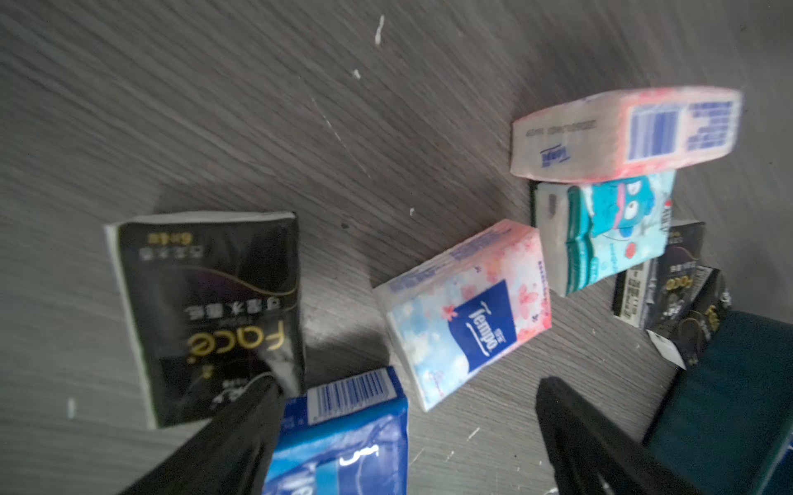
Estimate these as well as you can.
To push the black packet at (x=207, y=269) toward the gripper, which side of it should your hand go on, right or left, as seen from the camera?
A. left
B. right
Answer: A.
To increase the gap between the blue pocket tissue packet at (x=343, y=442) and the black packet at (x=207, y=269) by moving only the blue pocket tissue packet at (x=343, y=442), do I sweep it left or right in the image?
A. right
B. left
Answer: A.
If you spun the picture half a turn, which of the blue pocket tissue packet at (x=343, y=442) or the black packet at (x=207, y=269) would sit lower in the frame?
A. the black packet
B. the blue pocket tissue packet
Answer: A.
